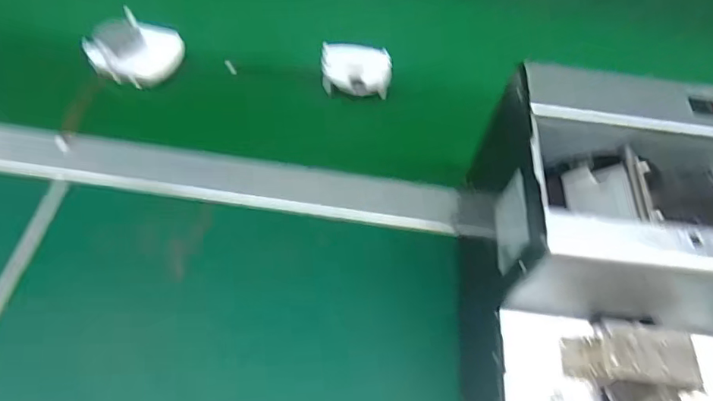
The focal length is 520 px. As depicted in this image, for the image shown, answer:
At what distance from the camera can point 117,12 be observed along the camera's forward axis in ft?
5.628

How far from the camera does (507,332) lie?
10.61 inches

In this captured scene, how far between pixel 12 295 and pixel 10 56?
1.298 m

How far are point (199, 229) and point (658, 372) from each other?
297mm

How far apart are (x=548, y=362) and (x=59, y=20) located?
1671 millimetres

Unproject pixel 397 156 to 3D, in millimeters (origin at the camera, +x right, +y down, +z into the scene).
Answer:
(78, -84, 976)

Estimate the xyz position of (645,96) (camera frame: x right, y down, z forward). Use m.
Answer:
(0.158, -0.057, 0.284)

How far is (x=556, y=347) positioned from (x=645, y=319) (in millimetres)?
53

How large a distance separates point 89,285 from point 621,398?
327mm

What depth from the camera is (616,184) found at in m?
0.285

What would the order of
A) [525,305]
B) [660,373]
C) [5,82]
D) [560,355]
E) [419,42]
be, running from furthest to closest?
[5,82], [419,42], [525,305], [560,355], [660,373]

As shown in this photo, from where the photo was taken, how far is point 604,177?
11.48 inches

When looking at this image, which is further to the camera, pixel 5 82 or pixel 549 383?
pixel 5 82

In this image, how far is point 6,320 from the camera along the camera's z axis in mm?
327

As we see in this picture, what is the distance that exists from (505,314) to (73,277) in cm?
27.9

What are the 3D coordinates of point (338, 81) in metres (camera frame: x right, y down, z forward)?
(-0.016, -0.104, 0.452)

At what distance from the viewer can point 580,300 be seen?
0.937ft

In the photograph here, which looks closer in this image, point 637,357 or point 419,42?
point 637,357

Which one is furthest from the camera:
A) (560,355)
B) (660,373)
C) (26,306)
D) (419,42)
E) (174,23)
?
(174,23)

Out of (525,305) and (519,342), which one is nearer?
(519,342)

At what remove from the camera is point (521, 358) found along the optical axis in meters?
0.264

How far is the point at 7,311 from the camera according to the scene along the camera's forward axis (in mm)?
329

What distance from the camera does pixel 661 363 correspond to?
24.6cm
